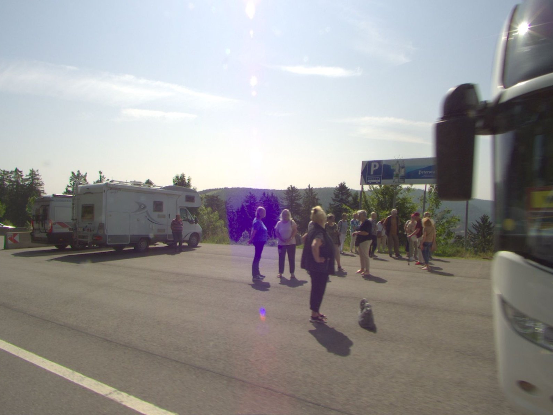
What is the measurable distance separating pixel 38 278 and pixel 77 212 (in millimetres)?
6443

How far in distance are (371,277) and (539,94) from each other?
24.5ft

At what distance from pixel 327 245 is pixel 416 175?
13.5 meters

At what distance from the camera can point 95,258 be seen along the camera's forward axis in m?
12.4

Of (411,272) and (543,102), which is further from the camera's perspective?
(411,272)

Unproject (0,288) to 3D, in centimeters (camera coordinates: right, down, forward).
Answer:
(-591, 167, 689)

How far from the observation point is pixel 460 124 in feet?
5.75

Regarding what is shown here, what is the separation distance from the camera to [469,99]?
1780mm

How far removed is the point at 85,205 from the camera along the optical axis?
14524mm

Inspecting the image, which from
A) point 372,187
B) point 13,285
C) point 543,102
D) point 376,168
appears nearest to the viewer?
point 543,102

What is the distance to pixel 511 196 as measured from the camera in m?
2.43

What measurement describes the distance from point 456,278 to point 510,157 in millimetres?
7390

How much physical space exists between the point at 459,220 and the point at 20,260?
67.3 feet

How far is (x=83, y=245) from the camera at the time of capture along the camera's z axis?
45.7ft

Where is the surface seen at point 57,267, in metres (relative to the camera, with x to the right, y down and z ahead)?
(-6.86, 1.80, 10.17)

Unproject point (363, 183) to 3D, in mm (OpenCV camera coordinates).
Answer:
(4522, -1221, 18197)

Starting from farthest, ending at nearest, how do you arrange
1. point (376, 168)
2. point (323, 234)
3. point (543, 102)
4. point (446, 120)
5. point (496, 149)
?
point (376, 168) → point (323, 234) → point (496, 149) → point (543, 102) → point (446, 120)

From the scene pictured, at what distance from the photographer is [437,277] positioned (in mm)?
8971

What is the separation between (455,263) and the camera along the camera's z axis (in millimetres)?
11767

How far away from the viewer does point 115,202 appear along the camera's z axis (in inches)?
535

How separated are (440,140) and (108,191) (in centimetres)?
1381

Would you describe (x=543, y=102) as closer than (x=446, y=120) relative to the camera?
No

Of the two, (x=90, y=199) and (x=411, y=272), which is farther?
(x=90, y=199)
